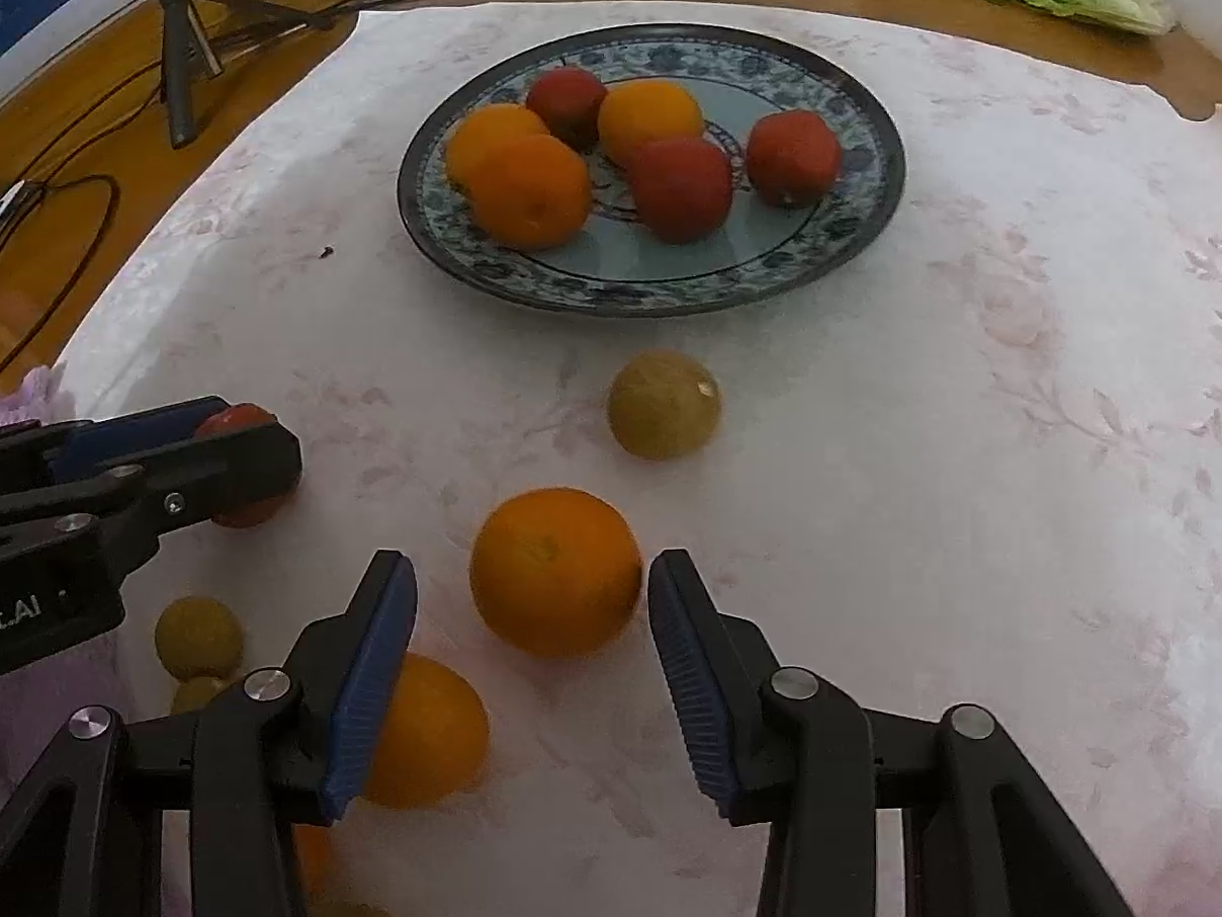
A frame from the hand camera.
[request] the yellowish fruit at [661, 399] how wide
[reply] 1.0 inches
[request] Where along the depth axis is the orange at [553, 555], counting from the camera?
[reply] 4.4 inches
[request] Estimate the distance that separates the orange at [553, 555] and the yellowish fruit at [661, 399].
[reply] 1.8 inches
[request] How far is the blue-patterned ceramic plate at [615, 266] from me, looking through this camera?
[reply] 7.2 inches
[request] how far away is the yellowish fruit at [661, 399] from the camera in this shot
[reply] 5.4 inches
